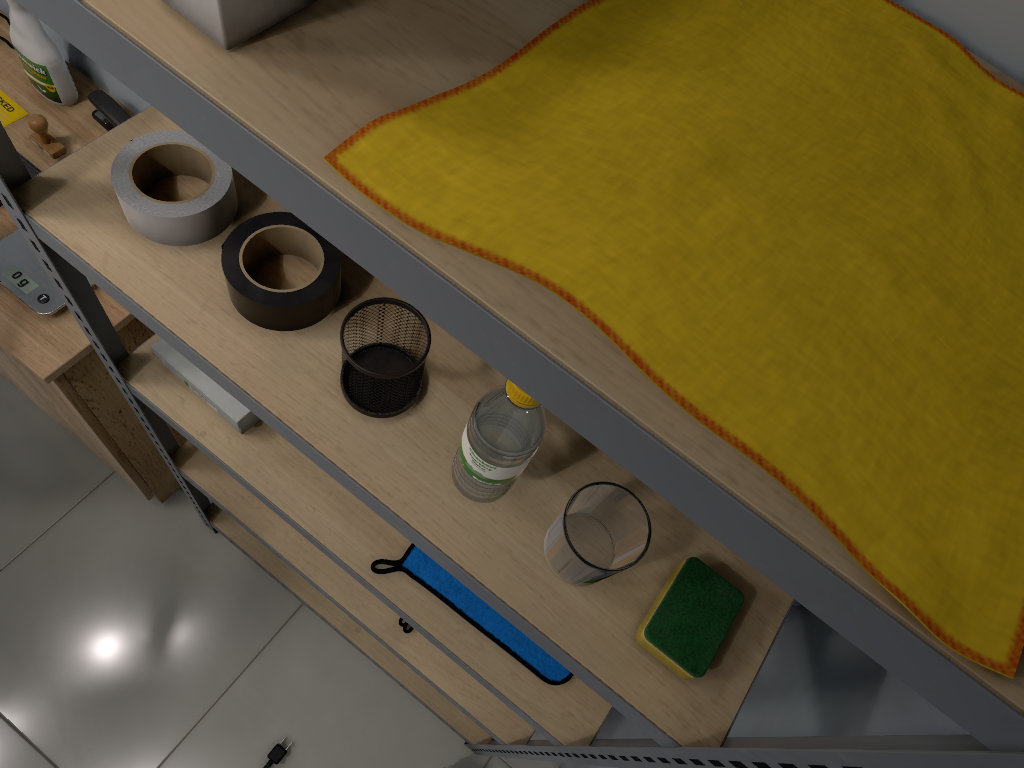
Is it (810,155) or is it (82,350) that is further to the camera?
(82,350)

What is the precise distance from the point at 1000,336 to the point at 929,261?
0.055 m

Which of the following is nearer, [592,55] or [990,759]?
[990,759]

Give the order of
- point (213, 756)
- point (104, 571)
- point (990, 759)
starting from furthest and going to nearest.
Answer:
point (104, 571) → point (213, 756) → point (990, 759)

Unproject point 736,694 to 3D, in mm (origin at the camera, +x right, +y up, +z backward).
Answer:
(211, -292, -684)

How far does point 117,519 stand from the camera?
72.92 inches

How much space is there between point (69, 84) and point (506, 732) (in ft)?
4.826

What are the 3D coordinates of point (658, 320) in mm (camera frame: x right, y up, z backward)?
(71, 31, -355)

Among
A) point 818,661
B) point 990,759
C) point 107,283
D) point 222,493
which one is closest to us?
point 990,759

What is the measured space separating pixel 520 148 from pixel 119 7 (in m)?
0.216

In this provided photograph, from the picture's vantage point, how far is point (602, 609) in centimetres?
69.3

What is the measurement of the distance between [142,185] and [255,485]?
467 millimetres

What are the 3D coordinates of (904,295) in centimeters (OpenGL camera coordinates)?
(21.3, 4.8, -39.6)

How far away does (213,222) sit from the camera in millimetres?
762

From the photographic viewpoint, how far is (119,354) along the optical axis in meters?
1.101

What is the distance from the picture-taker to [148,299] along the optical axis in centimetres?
73.5

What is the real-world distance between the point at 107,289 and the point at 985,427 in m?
0.775

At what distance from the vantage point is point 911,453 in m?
0.352

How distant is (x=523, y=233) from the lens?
0.361 m

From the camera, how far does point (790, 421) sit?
345mm

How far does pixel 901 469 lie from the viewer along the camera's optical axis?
0.346 meters

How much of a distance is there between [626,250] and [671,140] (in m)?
0.087

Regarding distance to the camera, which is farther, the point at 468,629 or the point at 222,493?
the point at 222,493
